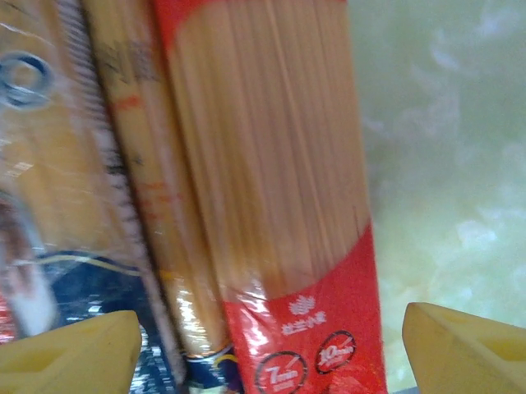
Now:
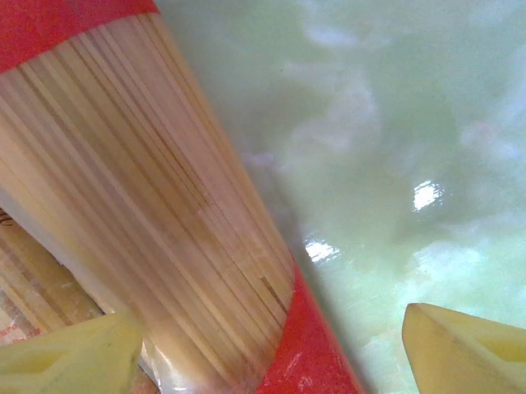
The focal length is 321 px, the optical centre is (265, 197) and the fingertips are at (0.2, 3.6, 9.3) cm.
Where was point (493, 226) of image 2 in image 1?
[509, 217]
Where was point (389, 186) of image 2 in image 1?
[453, 169]
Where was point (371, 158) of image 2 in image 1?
[447, 145]
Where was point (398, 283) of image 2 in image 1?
[437, 246]
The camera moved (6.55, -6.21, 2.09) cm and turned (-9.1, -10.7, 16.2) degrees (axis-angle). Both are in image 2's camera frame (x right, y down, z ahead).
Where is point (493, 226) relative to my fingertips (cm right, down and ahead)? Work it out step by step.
Match in image 1: (509, 217)
Lens distortion: small
With the camera's turn undone = (509, 217) rotated by (9.1, 10.7, -16.2) degrees = (614, 72)
Disparity in y = 72 - 226 = -154 px
Pixels from centre = 72 - 197 = -125 px
Depth = (focal length * move down - pixels from centre * move ahead) / disparity = (321 * (-6.21) - (-125) * 2.09) / (-154) = (-1993.41 - (-261.25)) / (-154) = -1732.16 / (-154) = 11.2 cm
Right of the camera = (x - centre x) * depth / focal length = (493 - 265) * 11.2 / 321 = 8.0 cm
Down from the camera = (y - centre y) * depth / focal length = (226 - 197) * 11.2 / 321 = 1.0 cm
Offset = (right, down, depth) - fingertips = (8.0, 1.0, 11.2) - (0.2, 3.6, 9.3) = (7.8, -2.6, 1.9) cm
Between the fingers? no
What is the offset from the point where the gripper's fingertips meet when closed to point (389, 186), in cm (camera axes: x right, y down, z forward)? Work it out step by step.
Match in image 1: (453, 169)
Lens distortion: small
With the camera's turn undone = (453, 169) rotated by (9.1, 10.7, -16.2) degrees = (528, 37)
Disparity in y = 37 - 186 = -149 px
Pixels from centre = 37 - 197 = -160 px
Depth = (focal length * move down - pixels from centre * move ahead) / disparity = (321 * (-6.21) - (-160) * 2.09) / (-149) = (-1993.41 - (-334.4)) / (-149) = -1659.01 / (-149) = 11.1 cm
Right of the camera = (x - centre x) * depth / focal length = (389 - 265) * 11.1 / 321 = 4.3 cm
Down from the camera = (y - centre y) * depth / focal length = (186 - 197) * 11.1 / 321 = -0.4 cm
Offset = (right, down, depth) - fingertips = (4.3, -0.4, 11.1) - (0.2, 3.6, 9.3) = (4.1, -4.0, 1.8) cm
Between the fingers? no
